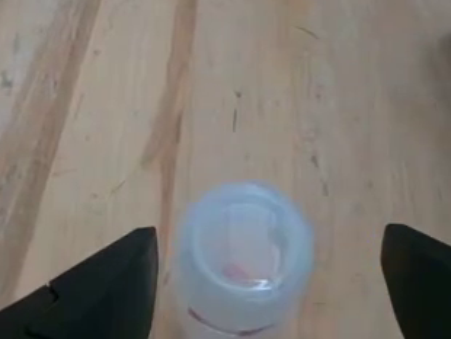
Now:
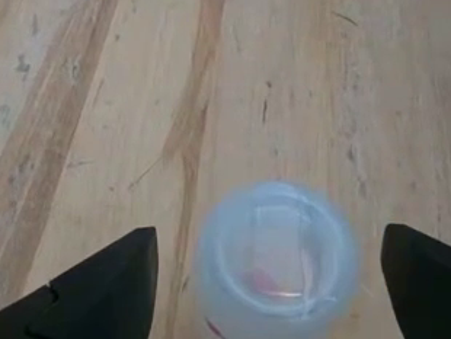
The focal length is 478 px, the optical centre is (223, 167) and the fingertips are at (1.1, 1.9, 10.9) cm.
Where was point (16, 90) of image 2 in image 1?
[1, 105]
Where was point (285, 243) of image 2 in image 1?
[256, 238]
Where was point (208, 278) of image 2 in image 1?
[188, 271]
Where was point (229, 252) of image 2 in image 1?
[206, 247]
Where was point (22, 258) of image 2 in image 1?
[13, 261]
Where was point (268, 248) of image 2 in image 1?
[241, 243]
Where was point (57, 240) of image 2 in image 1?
[46, 244]
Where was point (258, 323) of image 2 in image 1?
[234, 307]
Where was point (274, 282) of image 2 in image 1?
[247, 272]
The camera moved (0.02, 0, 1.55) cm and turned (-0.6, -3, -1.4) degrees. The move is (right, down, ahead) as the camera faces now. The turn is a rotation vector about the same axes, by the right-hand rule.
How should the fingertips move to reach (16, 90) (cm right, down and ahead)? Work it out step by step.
Same point in image 1: (1, 105)
Lens distortion: small
Corrected for the turn = (1, 105) rotated by (0.6, 3, 1.4) degrees = (32, 96)
Parallax in x = 32 - 16 = 16 px
Pixels from centre = 32 - 223 = -191 px
Depth = (focal length × move right - pixels from centre × move ahead) / parallax = (478 × 0.02 - (-191) × 1.55) / 16 = (9.56 - (-296.05)) / 16 = 305.61 / 16 = 19.1 cm
Right of the camera = (x - centre x) × depth / focal length = (16 - 223) × 19.1 / 478 = -8.3 cm
Down from the camera = (y - centre y) × depth / focal length = (90 - 167) × 19.1 / 478 = -3.1 cm
Offset = (right, down, depth) - fingertips = (-8.3, -3.1, 19.1) - (1.1, 1.9, 10.9) = (-9.4, -5.0, 8.2) cm
Between the fingers? no
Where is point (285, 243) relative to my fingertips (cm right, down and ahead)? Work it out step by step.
Same point in image 1: (256, 238)
Lens distortion: small
Corrected for the turn = (256, 238) rotated by (0.6, 3, 1.4) degrees = (279, 234)
Parallax in y = 234 - 243 = -9 px, too small to triangulate
Estimated depth ≈ 9.4 cm
Right of the camera = (x - centre x) × depth / focal length = (285 - 223) × 9.4 / 478 = 1.2 cm
Down from the camera = (y - centre y) × depth / focal length = (243 - 167) × 9.4 / 478 = 1.5 cm
Offset = (right, down, depth) - fingertips = (1.2, 1.5, 9.4) - (1.1, 1.9, 10.9) = (0.1, -0.4, -1.5) cm
Between the fingers? yes
